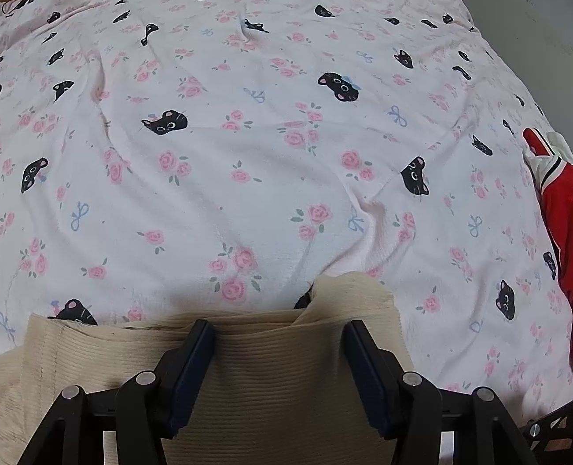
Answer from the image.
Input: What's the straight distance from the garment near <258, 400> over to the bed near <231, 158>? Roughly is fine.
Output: 0.13 meters
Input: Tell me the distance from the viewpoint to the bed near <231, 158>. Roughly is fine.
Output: 0.15 meters
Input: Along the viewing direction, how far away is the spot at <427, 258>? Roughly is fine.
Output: 0.15 meters
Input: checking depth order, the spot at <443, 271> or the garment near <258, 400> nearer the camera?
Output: the garment near <258, 400>
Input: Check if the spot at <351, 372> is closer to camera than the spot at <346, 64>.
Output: yes
